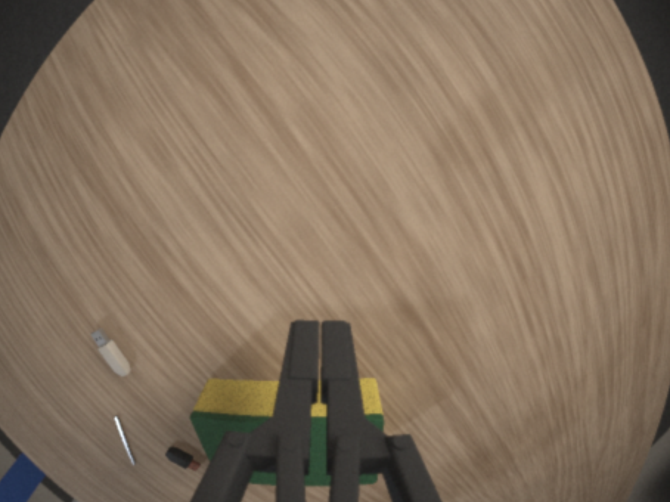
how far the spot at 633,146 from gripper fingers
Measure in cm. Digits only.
25.8
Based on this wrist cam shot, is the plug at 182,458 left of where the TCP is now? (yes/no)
yes
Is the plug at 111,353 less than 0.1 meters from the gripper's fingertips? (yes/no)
no
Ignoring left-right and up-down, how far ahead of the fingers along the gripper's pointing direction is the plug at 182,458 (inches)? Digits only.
0.3
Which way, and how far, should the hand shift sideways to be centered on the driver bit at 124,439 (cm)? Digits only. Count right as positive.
-18.9
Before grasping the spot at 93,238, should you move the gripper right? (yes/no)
no
